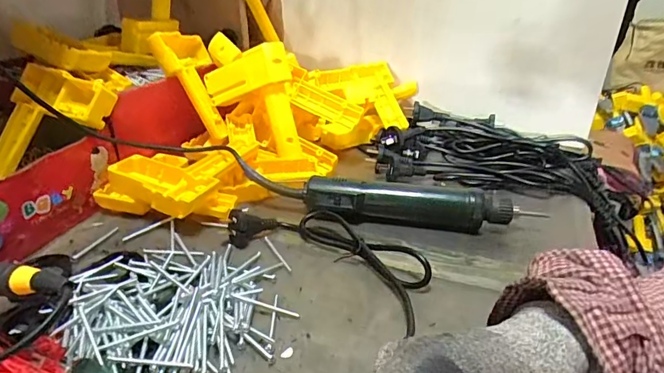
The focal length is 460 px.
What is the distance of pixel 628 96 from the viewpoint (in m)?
1.637

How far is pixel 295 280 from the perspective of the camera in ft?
1.317

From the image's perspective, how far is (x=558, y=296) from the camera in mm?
231

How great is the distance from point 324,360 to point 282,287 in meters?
0.083

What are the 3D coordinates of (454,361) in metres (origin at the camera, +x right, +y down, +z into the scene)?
(0.051, 0.073, 0.189)

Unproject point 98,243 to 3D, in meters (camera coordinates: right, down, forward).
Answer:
(-0.229, 0.055, 0.447)

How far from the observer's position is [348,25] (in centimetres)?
77.5

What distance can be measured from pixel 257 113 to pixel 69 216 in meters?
0.269

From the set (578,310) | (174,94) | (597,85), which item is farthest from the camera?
(597,85)

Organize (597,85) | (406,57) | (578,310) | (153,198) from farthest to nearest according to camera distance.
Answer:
(406,57)
(597,85)
(153,198)
(578,310)

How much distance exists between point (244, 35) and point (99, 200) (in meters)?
0.384

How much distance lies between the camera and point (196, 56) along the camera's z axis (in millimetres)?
645

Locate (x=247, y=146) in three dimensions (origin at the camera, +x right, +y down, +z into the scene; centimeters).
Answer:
(-10.1, -4.8, 55.0)

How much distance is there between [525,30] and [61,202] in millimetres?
602

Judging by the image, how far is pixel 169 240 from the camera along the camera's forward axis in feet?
1.478

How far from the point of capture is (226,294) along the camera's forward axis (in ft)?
1.206

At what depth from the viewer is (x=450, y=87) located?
736mm

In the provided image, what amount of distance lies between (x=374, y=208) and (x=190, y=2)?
49.6cm

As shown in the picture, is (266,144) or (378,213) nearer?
(378,213)

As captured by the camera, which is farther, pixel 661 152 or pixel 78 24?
pixel 661 152

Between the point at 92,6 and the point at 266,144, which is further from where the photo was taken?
the point at 92,6

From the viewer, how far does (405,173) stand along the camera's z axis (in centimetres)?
56.0

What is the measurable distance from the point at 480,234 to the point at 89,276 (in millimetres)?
371
